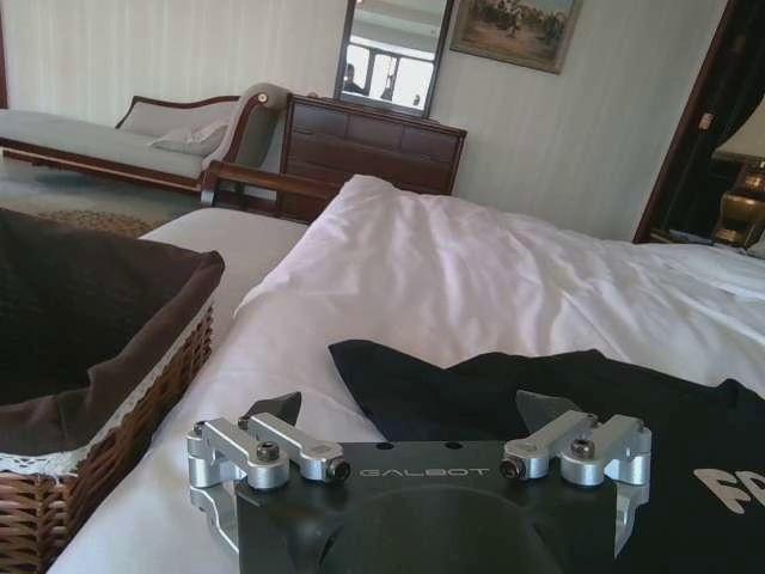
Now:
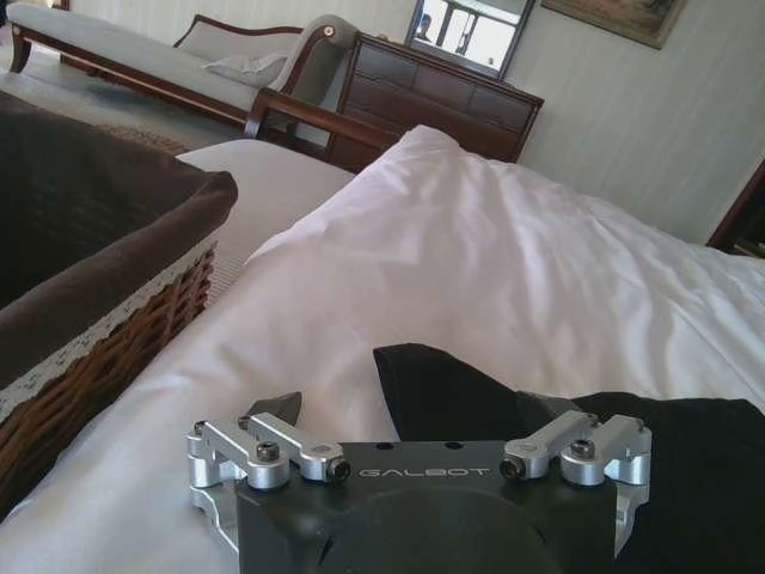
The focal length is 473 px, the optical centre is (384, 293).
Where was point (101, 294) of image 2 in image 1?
[165, 338]
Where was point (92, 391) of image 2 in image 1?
[159, 403]
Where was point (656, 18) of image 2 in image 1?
[551, 48]
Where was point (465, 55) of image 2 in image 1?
[392, 97]
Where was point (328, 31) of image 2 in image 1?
[262, 98]
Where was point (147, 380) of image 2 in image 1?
[203, 380]
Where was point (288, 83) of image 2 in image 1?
[231, 148]
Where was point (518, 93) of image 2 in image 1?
[442, 128]
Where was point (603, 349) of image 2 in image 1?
[501, 333]
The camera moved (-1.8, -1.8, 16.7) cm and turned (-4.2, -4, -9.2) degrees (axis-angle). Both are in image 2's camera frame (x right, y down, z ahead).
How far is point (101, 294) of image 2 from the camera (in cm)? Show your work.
Same point in image 1: (165, 338)
Lens distortion: small
With the camera's turn undone = (165, 338) rotated by (4.2, 4, 9.2) degrees = (203, 271)
Disparity in x = 203 - 101 = 102 px
Pixels from centre = 203 - 384 = -181 px
Depth = (focal length * move right - pixels from centre * move ahead) / disparity = (473 * (-1.8) - (-181) * 16.7) / 102 = (-851.4 - (-3022.7)) / 102 = 2171.3 / 102 = 21.3 cm
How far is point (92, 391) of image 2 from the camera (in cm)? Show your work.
Same point in image 1: (159, 403)
Lens distortion: small
With the camera's turn undone = (159, 403) rotated by (4.2, 4, 9.2) degrees = (189, 331)
Disparity in x = 189 - 92 = 97 px
Pixels from centre = 189 - 384 = -195 px
Depth = (focal length * move right - pixels from centre * move ahead) / disparity = (473 * (-1.8) - (-195) * 16.7) / 97 = (-851.4 - (-3256.5)) / 97 = 2405.1 / 97 = 24.8 cm
